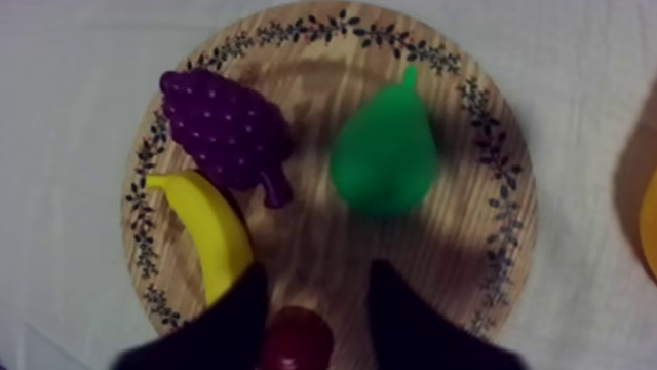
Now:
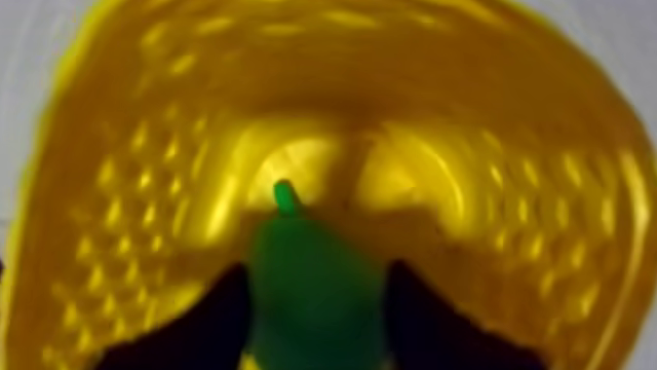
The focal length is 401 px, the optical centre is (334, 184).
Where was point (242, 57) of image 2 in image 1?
out of view
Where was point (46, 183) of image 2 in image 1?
moved
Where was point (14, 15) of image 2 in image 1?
out of view
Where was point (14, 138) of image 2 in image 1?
[532, 25]
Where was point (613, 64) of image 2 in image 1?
out of view
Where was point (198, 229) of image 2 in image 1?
out of view
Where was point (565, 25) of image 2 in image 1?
out of view
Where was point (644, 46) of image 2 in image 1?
out of view
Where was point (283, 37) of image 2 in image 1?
out of view
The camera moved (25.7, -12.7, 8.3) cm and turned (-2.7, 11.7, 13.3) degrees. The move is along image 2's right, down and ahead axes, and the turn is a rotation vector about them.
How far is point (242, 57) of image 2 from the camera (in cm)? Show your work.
Match in image 1: out of view, so can't triangulate
Depth ≈ 13.4 cm
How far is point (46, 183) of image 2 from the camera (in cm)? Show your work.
Match in image 1: it moved, so can't triangulate
Depth ≈ 8.6 cm
